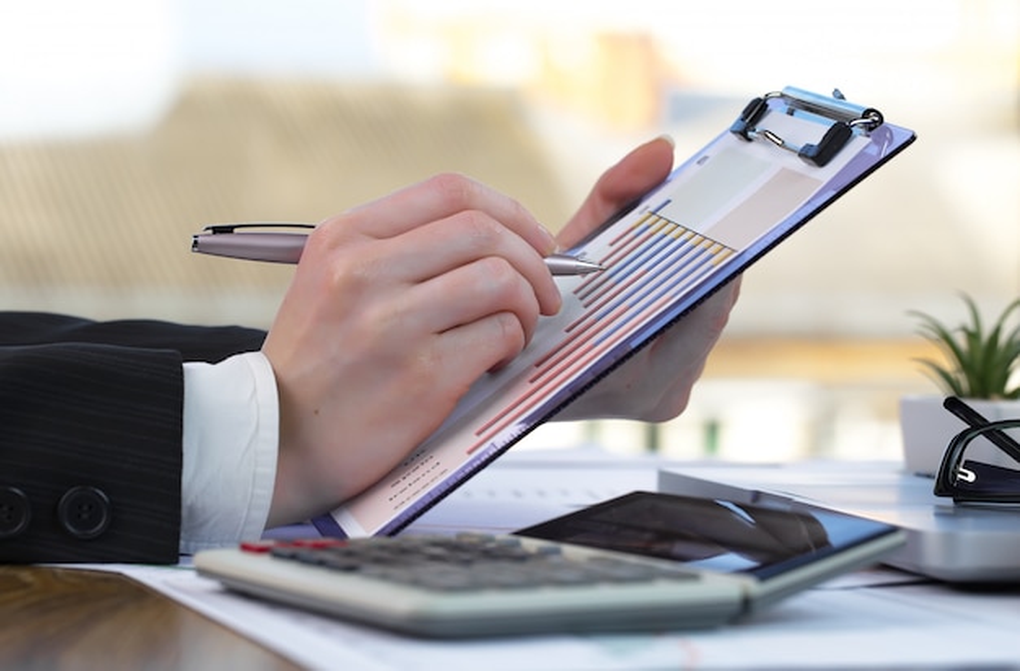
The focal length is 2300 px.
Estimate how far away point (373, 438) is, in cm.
77.7
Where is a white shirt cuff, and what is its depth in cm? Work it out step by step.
Location: (228, 450)
Opposite edges: (217, 546), (240, 354)
Apparent size = sqrt((240 - 217)^2 + (546 - 354)^2) = 193 px
True size: about 6.5 cm
Distance from the camera = focal length * true size / apparent size = 2300 * 6.5 / 193 = 77.5 cm
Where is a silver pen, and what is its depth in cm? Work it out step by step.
Location: (295, 246)
Opposite edges: (191, 236), (602, 266)
Apparent size = sqrt((602 - 191)^2 + (266 - 236)^2) = 412 px
True size: about 14.8 cm
Distance from the camera = focal length * true size / apparent size = 2300 * 14.8 / 412 = 82.6 cm
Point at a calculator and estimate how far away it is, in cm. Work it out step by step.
Location: (561, 570)
Opposite edges: (199, 570), (898, 546)
Apparent size = sqrt((898 - 199)^2 + (570 - 546)^2) = 699 px
True size: about 18.6 cm
Distance from the camera = focal length * true size / apparent size = 2300 * 18.6 / 699 = 61.2 cm
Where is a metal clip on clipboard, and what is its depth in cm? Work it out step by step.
Location: (813, 106)
Opposite edges: (737, 119), (882, 122)
Apparent size = sqrt((882 - 737)^2 + (122 - 119)^2) = 145 px
True size: about 5.0 cm
Distance from the camera = focal length * true size / apparent size = 2300 * 5.0 / 145 = 79.3 cm
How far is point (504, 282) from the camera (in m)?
0.77
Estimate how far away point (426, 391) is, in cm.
77.4
